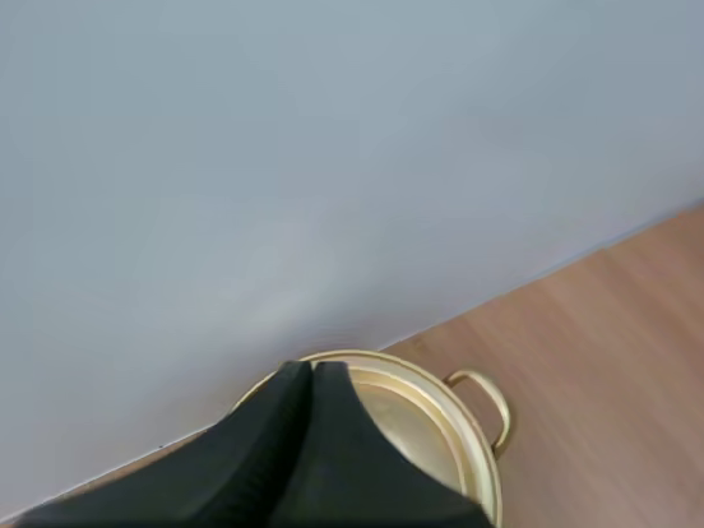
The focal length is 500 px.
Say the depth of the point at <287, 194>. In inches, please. 9.0
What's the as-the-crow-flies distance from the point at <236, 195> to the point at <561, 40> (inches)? 6.7
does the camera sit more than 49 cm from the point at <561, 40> no
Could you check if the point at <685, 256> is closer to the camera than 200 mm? no
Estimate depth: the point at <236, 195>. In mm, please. 216
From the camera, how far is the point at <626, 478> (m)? 0.344
